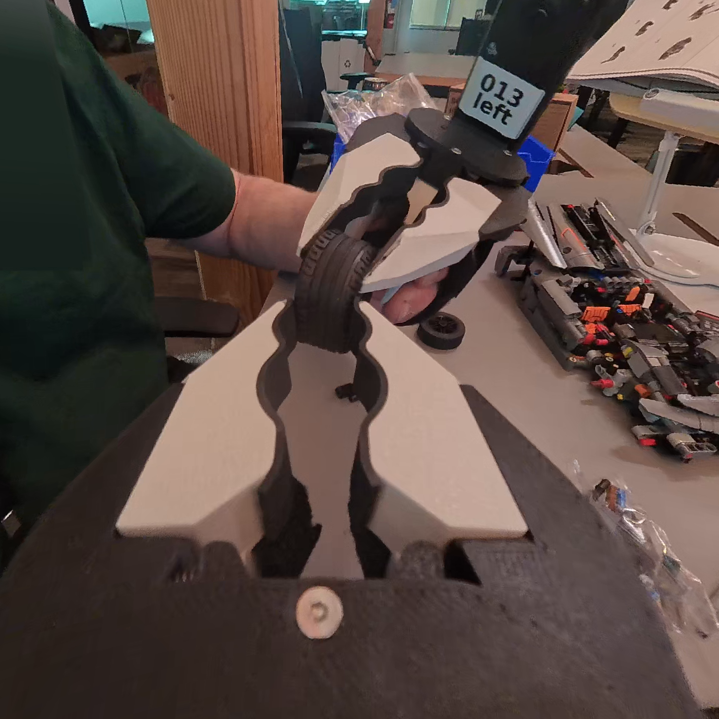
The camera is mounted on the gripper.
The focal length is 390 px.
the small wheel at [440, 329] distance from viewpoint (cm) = 37.7
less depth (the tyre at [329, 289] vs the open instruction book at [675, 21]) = tyre
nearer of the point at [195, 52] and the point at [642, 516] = point at [642, 516]
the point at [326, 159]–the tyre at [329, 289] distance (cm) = 188.5
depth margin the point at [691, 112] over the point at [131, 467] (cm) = 35.0
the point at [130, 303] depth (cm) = 32.3
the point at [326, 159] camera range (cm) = 177.3
